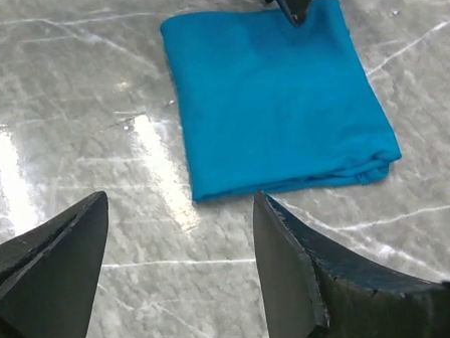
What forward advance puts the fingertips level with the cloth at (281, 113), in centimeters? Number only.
21.5
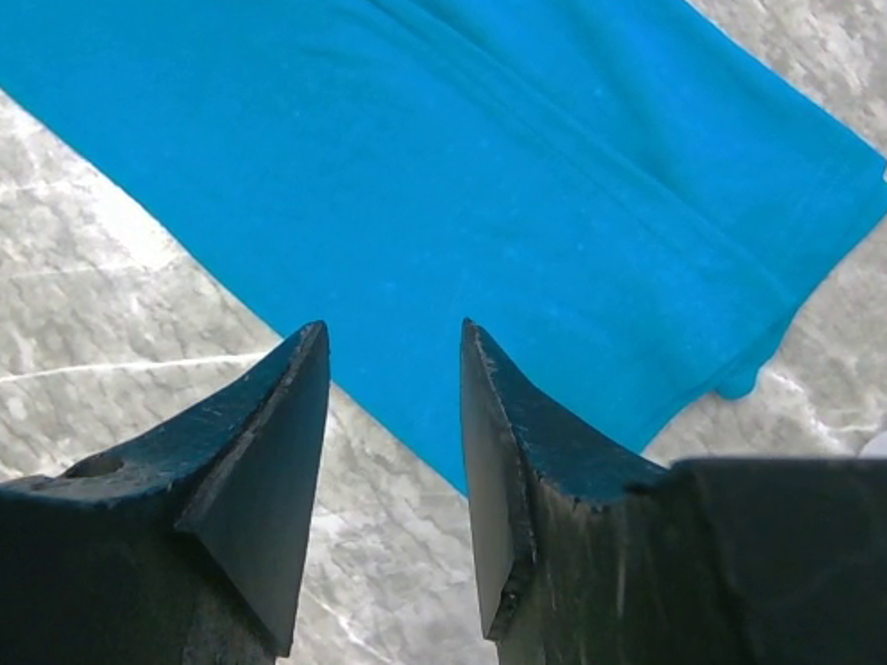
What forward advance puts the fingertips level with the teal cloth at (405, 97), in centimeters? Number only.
13.9
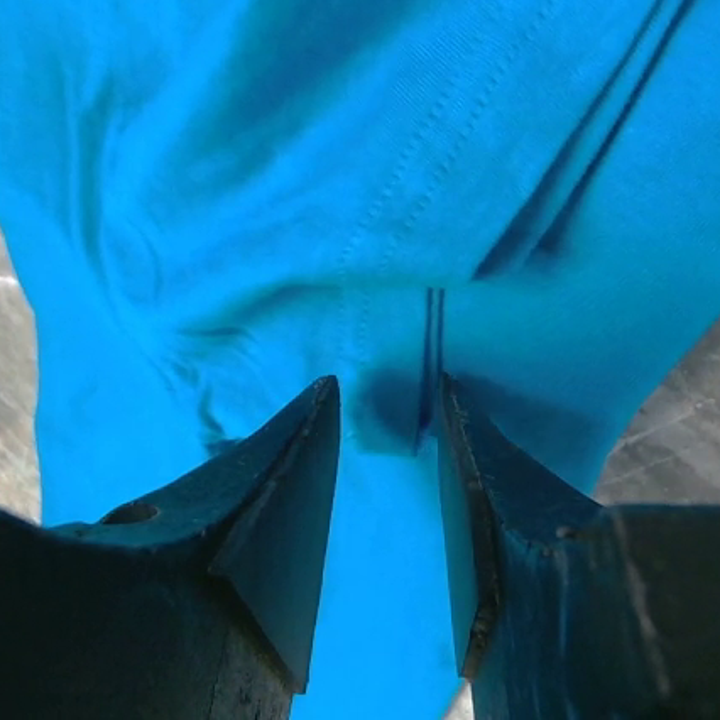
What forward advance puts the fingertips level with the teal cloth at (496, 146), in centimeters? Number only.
1.3
